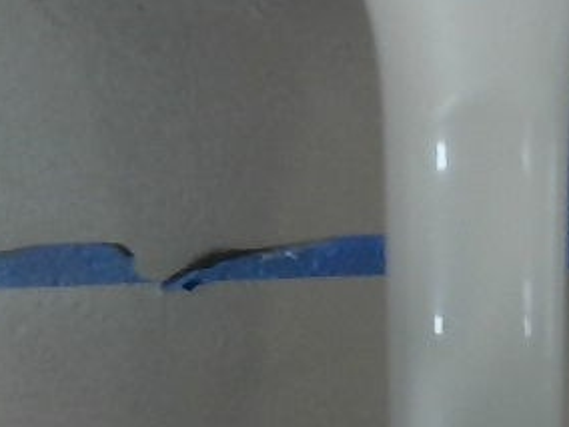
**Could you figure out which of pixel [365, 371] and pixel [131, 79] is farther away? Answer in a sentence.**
Given pixel [365, 371] and pixel [131, 79], the farther one from the lens is pixel [365, 371].

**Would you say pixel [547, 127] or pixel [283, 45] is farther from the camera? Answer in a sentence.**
Comparing pixel [547, 127] with pixel [283, 45], the object at greater depth is pixel [283, 45].

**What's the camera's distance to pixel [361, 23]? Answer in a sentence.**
Pixel [361, 23] is at a depth of 16.4 cm.

